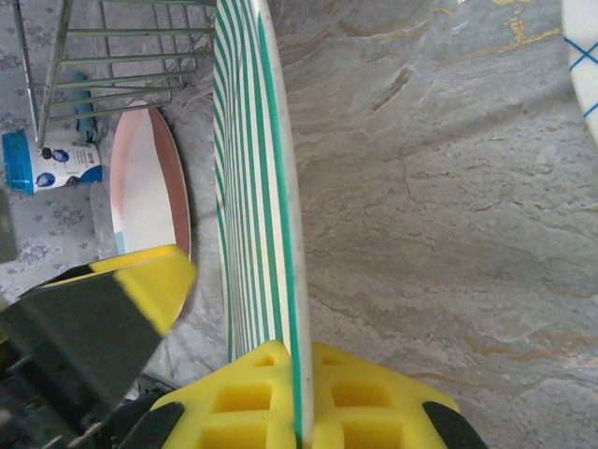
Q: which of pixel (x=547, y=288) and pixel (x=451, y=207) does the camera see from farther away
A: pixel (x=451, y=207)
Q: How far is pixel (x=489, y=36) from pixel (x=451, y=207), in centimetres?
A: approx. 6.4 centimeters
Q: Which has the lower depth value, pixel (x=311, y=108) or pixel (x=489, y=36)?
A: pixel (x=489, y=36)
